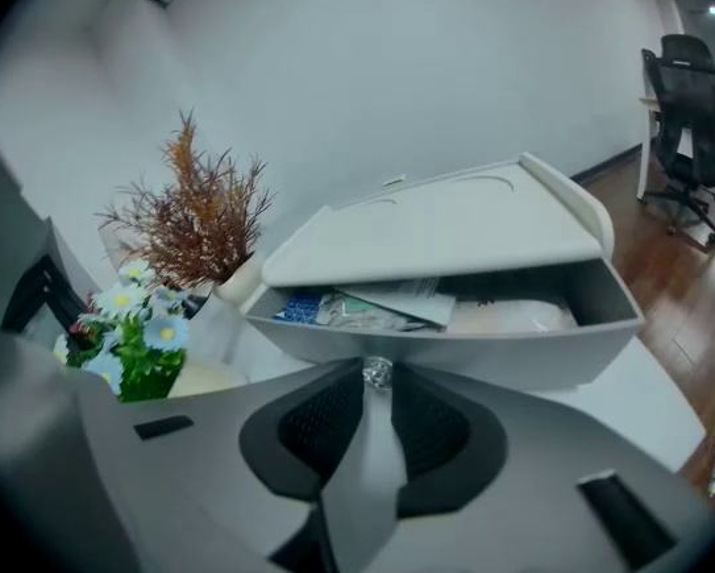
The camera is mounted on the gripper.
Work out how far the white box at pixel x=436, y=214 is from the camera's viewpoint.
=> 0.129 metres.
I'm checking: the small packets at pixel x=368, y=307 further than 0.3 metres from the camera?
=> No.
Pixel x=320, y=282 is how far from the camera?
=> 0.139 metres.
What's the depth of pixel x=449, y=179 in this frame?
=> 0.165 metres.
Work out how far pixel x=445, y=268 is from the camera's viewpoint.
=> 0.092 metres.
